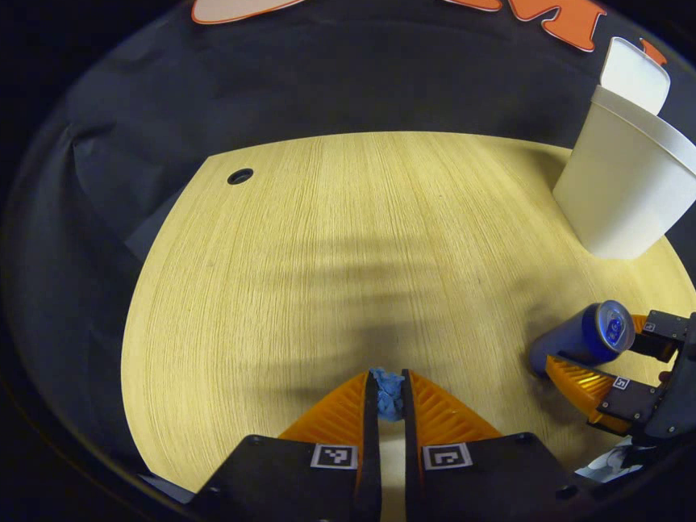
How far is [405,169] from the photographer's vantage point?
0.41 metres

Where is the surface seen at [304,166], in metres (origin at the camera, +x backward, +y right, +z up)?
(-0.432, -0.083, 0.191)

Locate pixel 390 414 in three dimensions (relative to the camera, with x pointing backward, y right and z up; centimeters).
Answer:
(-10.2, 1.7, -8.3)

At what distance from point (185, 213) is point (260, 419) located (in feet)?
1.29

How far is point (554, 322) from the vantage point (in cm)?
22.1

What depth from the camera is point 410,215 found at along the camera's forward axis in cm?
34.3

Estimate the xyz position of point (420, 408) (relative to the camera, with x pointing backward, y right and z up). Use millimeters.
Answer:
(-94, 29, -75)

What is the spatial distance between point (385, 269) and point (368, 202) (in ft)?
0.43

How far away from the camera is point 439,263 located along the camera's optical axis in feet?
0.95

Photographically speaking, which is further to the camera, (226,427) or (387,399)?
(226,427)

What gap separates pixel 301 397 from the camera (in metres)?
0.21

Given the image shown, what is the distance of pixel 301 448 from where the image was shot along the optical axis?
2.48 inches

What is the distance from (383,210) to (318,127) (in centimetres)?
27.6

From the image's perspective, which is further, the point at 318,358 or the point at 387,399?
the point at 318,358

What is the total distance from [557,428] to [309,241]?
1.289 feet

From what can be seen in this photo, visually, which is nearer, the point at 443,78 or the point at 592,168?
the point at 592,168

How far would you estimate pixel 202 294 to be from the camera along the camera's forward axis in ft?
0.95

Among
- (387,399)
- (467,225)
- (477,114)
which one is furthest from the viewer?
(477,114)

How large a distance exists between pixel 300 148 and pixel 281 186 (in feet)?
0.44

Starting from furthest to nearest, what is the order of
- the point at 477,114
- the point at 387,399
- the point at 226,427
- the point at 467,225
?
the point at 477,114 > the point at 467,225 > the point at 226,427 > the point at 387,399

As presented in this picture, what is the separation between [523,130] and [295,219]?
1.947 ft

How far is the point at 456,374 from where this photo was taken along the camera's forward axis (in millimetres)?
206

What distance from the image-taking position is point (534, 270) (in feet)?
0.87
